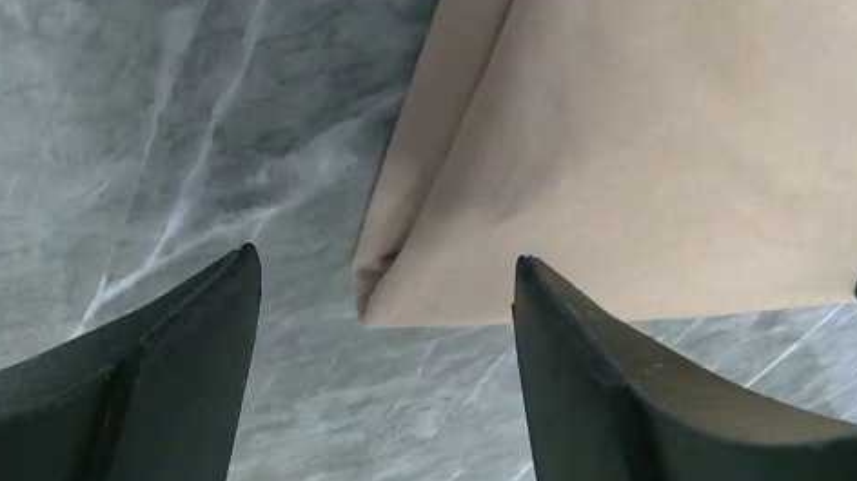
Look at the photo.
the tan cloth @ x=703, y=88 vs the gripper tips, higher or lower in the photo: higher
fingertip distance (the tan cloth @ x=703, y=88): 9.1 cm
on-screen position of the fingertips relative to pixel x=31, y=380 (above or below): above
